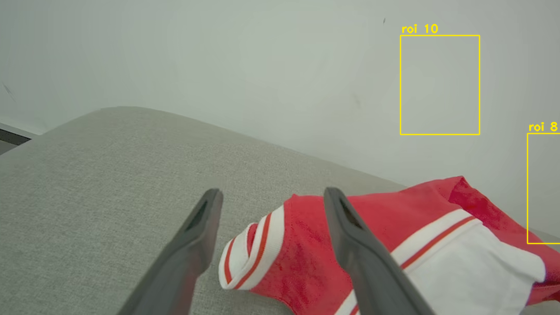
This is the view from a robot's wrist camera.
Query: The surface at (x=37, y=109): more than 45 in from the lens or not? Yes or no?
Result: no
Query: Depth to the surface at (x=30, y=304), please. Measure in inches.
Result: 5.5
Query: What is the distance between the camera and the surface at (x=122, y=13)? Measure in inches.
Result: 20.6
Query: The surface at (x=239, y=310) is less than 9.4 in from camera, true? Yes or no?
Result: yes
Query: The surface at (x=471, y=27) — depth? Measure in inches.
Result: 20.0
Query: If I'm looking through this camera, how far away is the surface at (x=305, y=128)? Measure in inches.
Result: 24.5
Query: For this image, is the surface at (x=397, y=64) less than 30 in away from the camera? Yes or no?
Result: yes
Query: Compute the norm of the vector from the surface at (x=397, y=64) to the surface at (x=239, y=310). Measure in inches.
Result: 21.7
